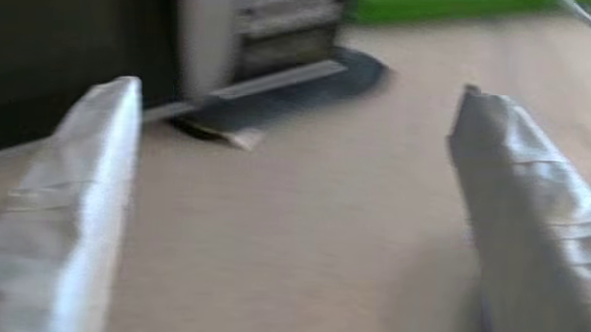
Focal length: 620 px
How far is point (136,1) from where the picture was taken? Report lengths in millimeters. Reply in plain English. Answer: In camera coordinates, point (136,1) has a depth of 329 millimeters.
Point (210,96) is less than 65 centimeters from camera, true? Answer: yes
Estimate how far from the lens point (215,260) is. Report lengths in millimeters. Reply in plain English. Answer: Point (215,260) sits 389 millimeters from the camera.
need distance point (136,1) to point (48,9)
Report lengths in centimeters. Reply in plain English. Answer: Point (136,1) and point (48,9) sit about 5 centimeters from each other.
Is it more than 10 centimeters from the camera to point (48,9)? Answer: yes
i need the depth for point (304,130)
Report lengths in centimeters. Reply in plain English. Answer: From where the picture was taken, point (304,130) is about 47 centimeters away.
